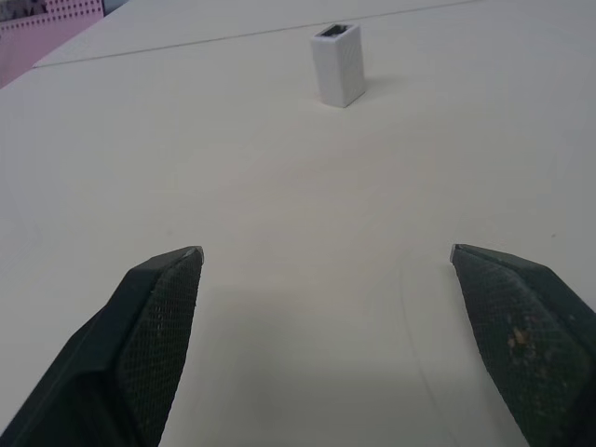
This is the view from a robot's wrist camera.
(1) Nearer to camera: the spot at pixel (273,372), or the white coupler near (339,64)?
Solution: the spot at pixel (273,372)
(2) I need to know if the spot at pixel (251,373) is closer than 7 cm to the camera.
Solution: nope
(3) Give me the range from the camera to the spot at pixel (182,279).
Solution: approx. 8.8 cm
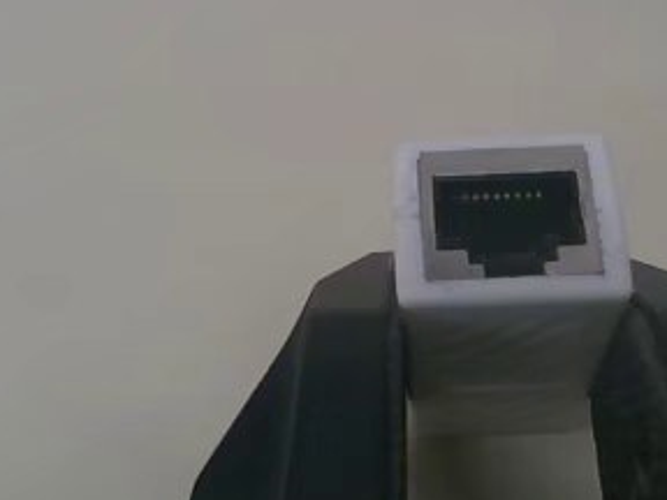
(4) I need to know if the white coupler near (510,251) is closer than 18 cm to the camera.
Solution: yep
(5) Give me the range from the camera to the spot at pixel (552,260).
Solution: approx. 8.1 cm
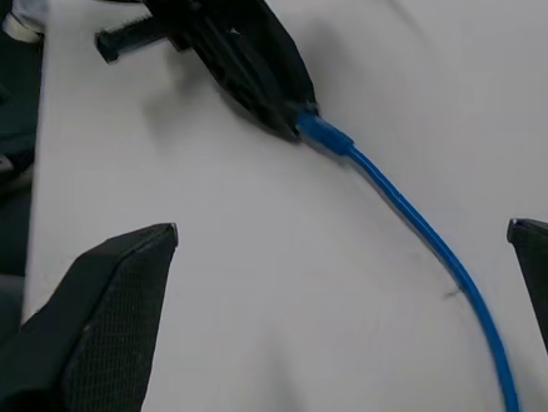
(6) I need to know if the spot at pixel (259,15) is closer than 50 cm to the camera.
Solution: yep
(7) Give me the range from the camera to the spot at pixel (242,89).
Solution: approx. 23.4 cm
